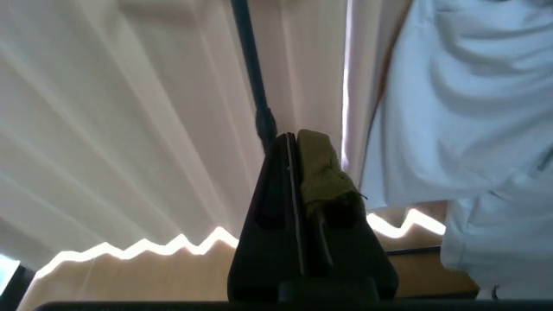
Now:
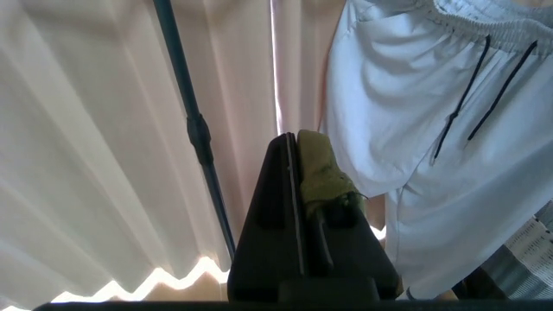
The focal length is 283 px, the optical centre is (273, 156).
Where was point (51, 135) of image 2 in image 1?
[134, 111]
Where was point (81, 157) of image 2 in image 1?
[158, 131]
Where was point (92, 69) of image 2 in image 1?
[169, 54]
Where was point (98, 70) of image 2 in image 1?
[174, 54]
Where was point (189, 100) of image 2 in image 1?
[260, 96]
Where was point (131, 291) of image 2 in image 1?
[196, 246]
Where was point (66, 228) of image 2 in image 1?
[145, 190]
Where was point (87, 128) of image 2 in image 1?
[164, 107]
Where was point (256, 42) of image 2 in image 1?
[331, 26]
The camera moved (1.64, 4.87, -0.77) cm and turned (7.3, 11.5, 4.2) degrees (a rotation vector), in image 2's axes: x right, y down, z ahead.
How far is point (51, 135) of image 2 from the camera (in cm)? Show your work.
In image 1: (134, 111)
Lens distortion: small
Corrected for the turn = (134, 111) rotated by (-7.3, -11.5, -4.2) degrees = (55, 158)
Shift in y = 158 - 135 = 23 px
Pixels from centre = 158 - 156 = 2 px
Depth = (focal length * move down - pixels from centre * move ahead) / shift = (283 * 4.87 - 2 * (-0.77)) / 23 = (1378.21 - (-1.54)) / 23 = 1379.75 / 23 = 60.0 cm
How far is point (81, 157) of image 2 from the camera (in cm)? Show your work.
In image 1: (158, 131)
Lens distortion: small
Corrected for the turn = (158, 131) rotated by (-7.3, -11.5, -4.2) degrees = (85, 178)
Shift in y = 178 - 157 = 21 px
Pixels from centre = 178 - 156 = 22 px
Depth = (focal length * move down - pixels from centre * move ahead) / shift = (283 * 4.87 - 22 * (-0.77)) / 21 = (1378.21 - (-16.94)) / 21 = 1395.15 / 21 = 66.4 cm
